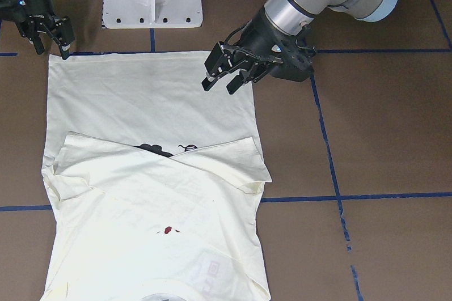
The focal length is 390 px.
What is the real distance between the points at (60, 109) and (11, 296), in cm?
41.2
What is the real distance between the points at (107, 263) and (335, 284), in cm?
45.6
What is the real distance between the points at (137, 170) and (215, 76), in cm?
28.0
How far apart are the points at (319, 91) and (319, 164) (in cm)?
20.1
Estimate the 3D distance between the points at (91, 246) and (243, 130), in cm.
42.7
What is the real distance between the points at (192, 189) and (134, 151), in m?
0.153
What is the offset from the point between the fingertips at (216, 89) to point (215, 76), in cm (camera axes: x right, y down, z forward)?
-0.7, -1.4, -5.8
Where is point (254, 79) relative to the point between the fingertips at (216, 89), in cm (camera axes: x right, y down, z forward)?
7.2, -1.7, -1.2
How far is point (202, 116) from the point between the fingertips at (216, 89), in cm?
16.6
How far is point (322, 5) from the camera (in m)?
0.586
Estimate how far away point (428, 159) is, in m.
0.913
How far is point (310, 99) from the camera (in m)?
0.966
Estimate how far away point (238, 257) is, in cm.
78.7
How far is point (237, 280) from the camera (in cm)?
77.5
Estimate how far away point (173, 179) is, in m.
0.849
